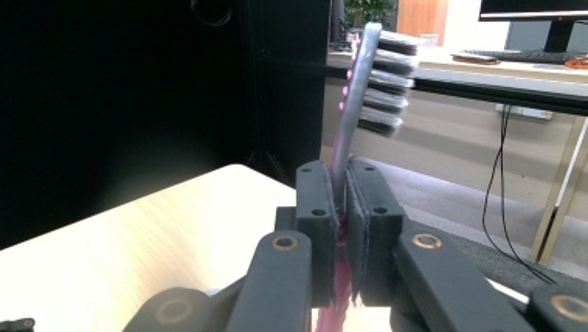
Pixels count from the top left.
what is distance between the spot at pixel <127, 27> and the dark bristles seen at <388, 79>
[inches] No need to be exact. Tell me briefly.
Just about 52 inches.
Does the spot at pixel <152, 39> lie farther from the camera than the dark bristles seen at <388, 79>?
yes
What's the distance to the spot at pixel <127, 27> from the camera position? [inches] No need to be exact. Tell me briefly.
Maybe 46 inches.
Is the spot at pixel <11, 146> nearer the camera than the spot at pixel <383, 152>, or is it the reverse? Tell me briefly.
Should be the spot at pixel <11, 146>.
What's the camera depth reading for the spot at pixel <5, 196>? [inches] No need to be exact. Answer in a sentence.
It's roughly 41 inches from the lens.
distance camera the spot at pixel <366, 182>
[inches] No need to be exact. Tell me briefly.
Around 4 inches.
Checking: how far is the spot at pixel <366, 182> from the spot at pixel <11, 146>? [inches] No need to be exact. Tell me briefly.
Straight line: 50 inches.
